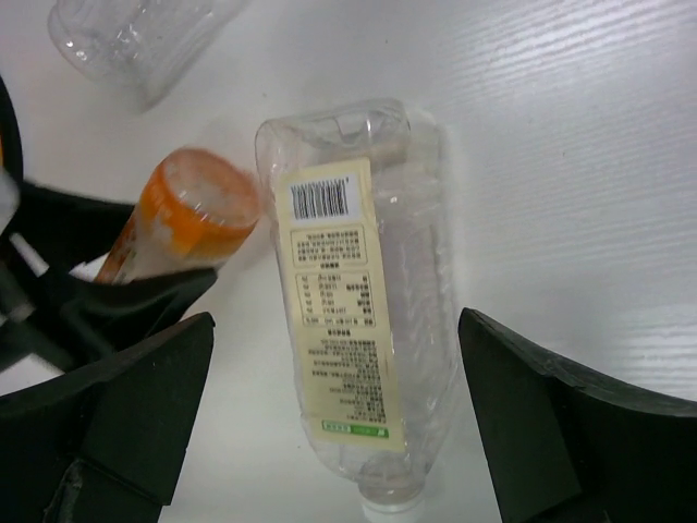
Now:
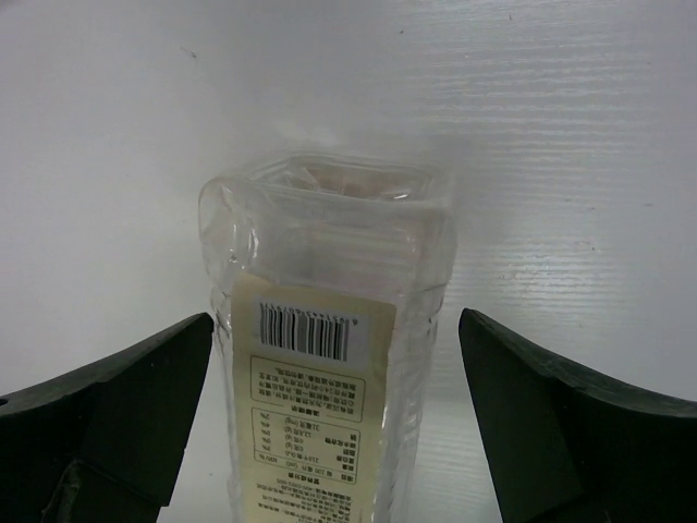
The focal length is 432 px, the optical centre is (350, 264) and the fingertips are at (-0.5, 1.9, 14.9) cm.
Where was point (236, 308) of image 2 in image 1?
[278, 197]
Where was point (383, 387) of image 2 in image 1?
[375, 224]
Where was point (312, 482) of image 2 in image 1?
[345, 334]
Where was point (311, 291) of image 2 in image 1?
[319, 168]
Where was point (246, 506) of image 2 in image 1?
[304, 377]
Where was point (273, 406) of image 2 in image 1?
[309, 269]
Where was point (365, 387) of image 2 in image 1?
[363, 230]
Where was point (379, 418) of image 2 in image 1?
[378, 254]
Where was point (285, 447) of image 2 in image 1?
[322, 304]
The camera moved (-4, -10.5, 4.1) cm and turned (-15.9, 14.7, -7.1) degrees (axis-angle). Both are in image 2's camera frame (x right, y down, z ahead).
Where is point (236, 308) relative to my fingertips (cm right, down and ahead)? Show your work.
In image 1: (278, 197)
Lens distortion: small
Corrected for the turn = (278, 197) rotated by (15.9, -14.7, 7.1) degrees = (162, 35)
Disparity in y = 35 − 308 = -273 px
Pixels from centre = 35 − 264 = -229 px
Depth = (focal length × move down − pixels from centre × move ahead) ÷ disparity = (432 × (-10.5) − (-229) × 4.1) ÷ (-273) = (-4536 − (-938.9)) ÷ (-273) = -3597.1 ÷ (-273) = 13.2 cm
Right of the camera = (x − centre x) × depth ÷ focal length = (236 − 350) × 13.2 ÷ 432 = -3.5 cm
Down from the camera = (y − centre y) × depth ÷ focal length = (308 − 264) × 13.2 ÷ 432 = 1.3 cm
Offset = (right, down, depth) − fingertips = (-3.5, 1.3, 13.2) − (-0.5, 1.9, 14.9) = (-3.0, -0.6, -1.7) cm
Between the fingers? maybe
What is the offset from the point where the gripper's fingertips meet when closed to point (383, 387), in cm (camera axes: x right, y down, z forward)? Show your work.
In image 1: (375, 224)
Lens distortion: small
Corrected for the turn = (375, 224) rotated by (15.9, -14.7, 7.1) degrees = (274, 91)
Disparity in y = 91 − 387 = -296 px
Pixels from centre = 91 − 264 = -173 px
Depth = (focal length × move down − pixels from centre × move ahead) ÷ disparity = (432 × (-10.5) − (-173) × 4.1) ÷ (-296) = (-4536 − (-709.3)) ÷ (-296) = -3826.7 ÷ (-296) = 12.9 cm
Right of the camera = (x − centre x) × depth ÷ focal length = (383 − 350) × 12.9 ÷ 432 = 1.0 cm
Down from the camera = (y − centre y) × depth ÷ focal length = (387 − 264) × 12.9 ÷ 432 = 3.7 cm
Offset = (right, down, depth) − fingertips = (1.0, 3.7, 12.9) − (-0.5, 1.9, 14.9) = (1.5, 1.8, -2.0) cm
Between the fingers? maybe
